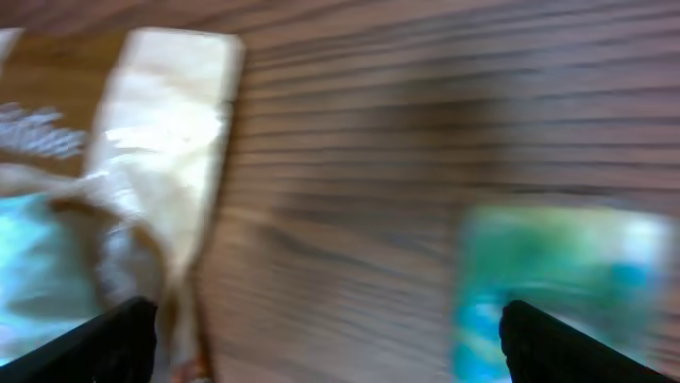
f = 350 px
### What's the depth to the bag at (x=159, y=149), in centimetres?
13.2 cm.

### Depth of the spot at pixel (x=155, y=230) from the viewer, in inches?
5.4 in.

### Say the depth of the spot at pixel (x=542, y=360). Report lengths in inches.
3.1 in.

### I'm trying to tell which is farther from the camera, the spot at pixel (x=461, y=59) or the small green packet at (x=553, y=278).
The spot at pixel (x=461, y=59).

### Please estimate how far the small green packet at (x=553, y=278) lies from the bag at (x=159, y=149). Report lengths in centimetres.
14.0 cm.

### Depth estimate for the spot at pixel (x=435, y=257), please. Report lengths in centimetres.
13.4 cm.

